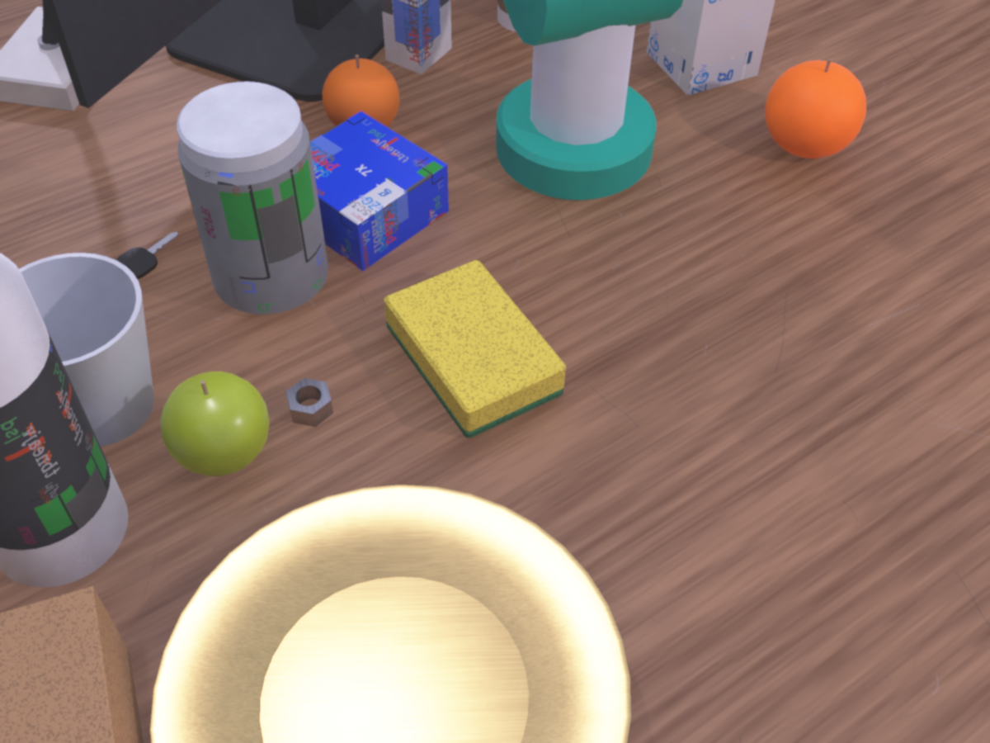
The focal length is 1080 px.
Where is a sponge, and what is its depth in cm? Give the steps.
Location: (474, 347)
Opposite edges: (424, 380), (520, 312)
Span in pixels = √((520 - 424)² + (380 - 312)²) = 118 px
True span ≈ 7.6 cm
Depth = focal length × true span / span in pixels = 1080 × 7.6 / 118 = 69.6 cm
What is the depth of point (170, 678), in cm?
54.6
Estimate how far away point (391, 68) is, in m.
0.913
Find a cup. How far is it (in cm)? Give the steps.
Location: (86, 323)
Opposite edges: (68, 254), (145, 421)
Span in pixels = √((145 - 68)² + (421 - 254)²) = 184 px
True span ≈ 10.9 cm
Depth = focal length × true span / span in pixels = 1080 × 10.9 / 184 = 64.0 cm
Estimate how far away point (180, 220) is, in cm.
79.0
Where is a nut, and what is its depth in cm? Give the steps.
Location: (309, 393)
Opposite edges: (304, 378), (315, 426)
Span in pixels = √((315 - 304)² + (426 - 378)²) = 49 px
True span ≈ 3.2 cm
Depth = focal length × true span / span in pixels = 1080 × 3.2 / 49 = 70.5 cm
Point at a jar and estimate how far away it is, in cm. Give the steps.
Location: (253, 196)
Opposite edges: (233, 82), (269, 313)
Span in pixels = √((269 - 233)² + (313 - 82)²) = 234 px
True span ≈ 14.9 cm
Depth = focal length × true span / span in pixels = 1080 × 14.9 / 234 = 68.8 cm
